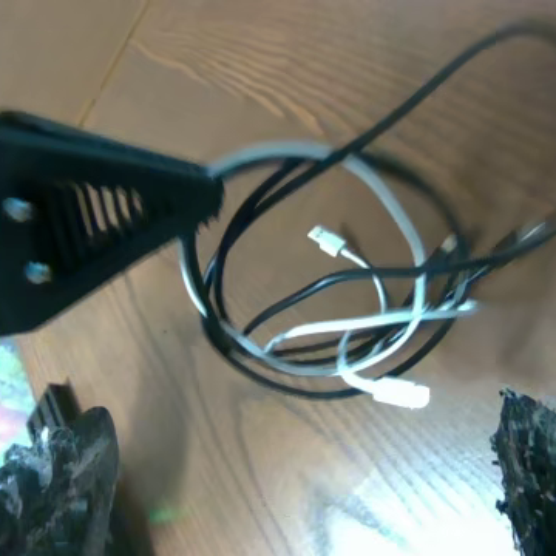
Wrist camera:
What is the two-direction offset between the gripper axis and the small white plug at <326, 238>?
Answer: To center the small white plug at <326, 238> on the tool axis, the gripper moves 24 millimetres right and 64 millimetres down.
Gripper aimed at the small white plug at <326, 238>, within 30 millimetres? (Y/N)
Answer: N.
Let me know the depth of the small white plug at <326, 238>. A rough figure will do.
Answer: From where the picture was taken, the small white plug at <326, 238> is about 388 millimetres away.
